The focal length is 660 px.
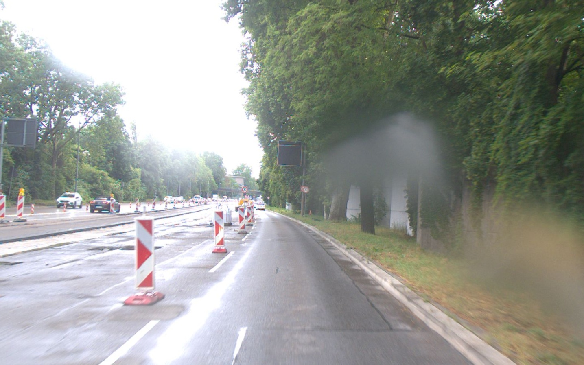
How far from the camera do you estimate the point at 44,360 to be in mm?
6368

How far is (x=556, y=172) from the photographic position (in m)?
13.9

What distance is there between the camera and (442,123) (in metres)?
19.2

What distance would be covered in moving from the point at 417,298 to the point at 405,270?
3.49 m

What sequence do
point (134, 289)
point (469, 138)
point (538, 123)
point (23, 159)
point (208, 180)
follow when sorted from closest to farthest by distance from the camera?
1. point (134, 289)
2. point (538, 123)
3. point (469, 138)
4. point (208, 180)
5. point (23, 159)

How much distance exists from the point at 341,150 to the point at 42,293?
21.1 meters

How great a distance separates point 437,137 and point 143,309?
12.3 m

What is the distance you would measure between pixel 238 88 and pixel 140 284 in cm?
6888

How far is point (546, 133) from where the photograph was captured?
45.3 ft

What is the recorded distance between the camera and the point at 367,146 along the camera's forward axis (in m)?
31.9

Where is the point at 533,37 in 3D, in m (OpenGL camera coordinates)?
(4.59, 2.62, -12.44)

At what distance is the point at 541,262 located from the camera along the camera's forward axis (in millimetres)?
15114

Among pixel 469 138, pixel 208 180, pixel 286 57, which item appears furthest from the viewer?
pixel 286 57

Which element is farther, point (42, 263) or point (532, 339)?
point (42, 263)

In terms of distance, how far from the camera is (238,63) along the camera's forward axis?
67145 mm

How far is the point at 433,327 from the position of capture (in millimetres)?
8159

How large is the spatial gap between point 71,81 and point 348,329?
66.0 metres

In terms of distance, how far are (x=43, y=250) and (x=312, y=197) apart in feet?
178

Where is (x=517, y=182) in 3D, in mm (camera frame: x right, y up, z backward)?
(5300, -12, -15263)

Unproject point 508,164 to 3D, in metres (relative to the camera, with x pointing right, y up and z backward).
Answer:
(5.33, 0.42, -16.07)

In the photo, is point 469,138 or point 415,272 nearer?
point 415,272

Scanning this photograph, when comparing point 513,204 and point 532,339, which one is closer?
point 532,339

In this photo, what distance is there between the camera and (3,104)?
218 feet
